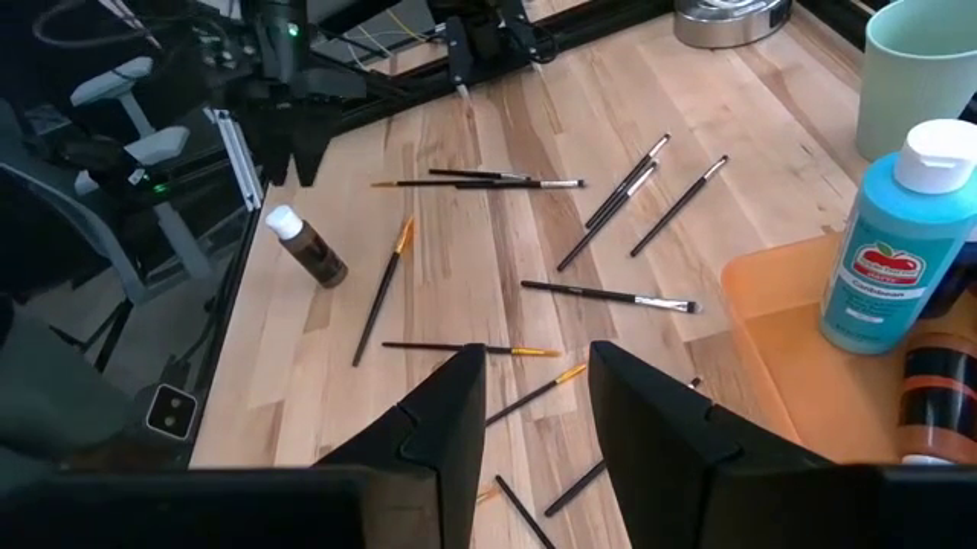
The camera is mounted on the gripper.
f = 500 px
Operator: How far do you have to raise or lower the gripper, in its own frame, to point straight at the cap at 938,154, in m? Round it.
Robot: up: 0.03 m
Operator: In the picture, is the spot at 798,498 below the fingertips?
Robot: yes
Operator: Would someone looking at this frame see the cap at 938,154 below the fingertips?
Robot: no
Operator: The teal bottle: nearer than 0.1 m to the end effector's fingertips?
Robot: no
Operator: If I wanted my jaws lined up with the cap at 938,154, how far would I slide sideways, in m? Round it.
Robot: right: 0.18 m
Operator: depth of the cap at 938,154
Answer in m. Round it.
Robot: 0.22 m
